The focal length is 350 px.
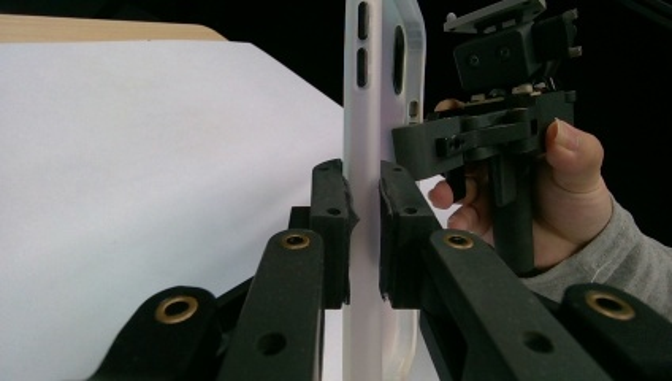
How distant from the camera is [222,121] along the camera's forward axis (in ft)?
1.223

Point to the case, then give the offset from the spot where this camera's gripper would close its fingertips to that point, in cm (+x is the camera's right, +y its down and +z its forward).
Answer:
[373, 96], offset (0.2, -3.1, -0.6)

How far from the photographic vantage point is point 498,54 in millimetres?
204

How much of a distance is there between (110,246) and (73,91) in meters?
0.177

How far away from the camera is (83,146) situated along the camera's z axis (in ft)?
0.867

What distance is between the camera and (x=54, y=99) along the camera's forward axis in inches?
11.30

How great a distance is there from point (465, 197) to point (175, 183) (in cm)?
22.2

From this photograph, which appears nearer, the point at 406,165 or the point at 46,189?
the point at 406,165

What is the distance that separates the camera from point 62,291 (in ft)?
0.614

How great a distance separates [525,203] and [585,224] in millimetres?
46

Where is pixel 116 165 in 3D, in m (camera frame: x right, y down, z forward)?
(-0.170, -0.019, 0.266)

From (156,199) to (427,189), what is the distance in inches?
13.06

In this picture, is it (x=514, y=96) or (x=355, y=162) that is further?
(x=514, y=96)

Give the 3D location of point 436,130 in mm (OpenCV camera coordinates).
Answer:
(45, -26, 153)

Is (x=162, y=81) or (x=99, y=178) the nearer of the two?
(x=99, y=178)

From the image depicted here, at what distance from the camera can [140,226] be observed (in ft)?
0.778

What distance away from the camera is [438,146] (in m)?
0.154

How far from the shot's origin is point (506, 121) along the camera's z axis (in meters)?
0.166
